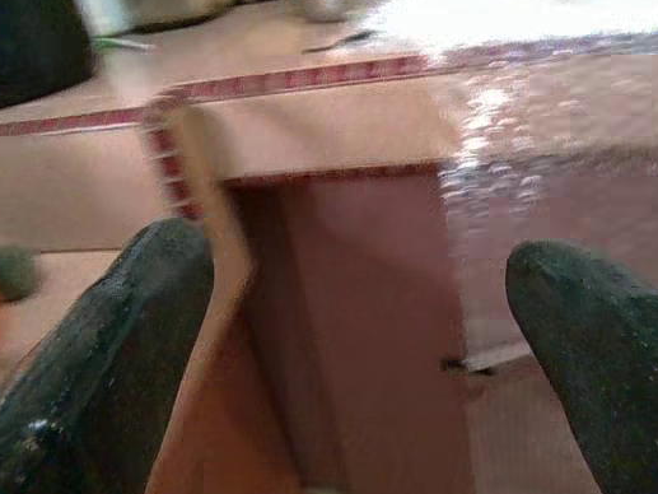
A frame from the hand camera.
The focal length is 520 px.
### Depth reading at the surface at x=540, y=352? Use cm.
around 9.4 centimetres

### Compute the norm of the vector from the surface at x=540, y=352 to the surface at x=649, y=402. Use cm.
around 2.9 centimetres

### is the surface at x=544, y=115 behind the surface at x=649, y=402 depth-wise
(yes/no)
yes

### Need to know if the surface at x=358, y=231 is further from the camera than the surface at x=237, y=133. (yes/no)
yes

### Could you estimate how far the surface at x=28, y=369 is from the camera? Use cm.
around 6.2 centimetres

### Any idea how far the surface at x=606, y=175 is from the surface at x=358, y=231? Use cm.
around 21.0 centimetres

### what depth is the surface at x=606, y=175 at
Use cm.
around 33.4 centimetres

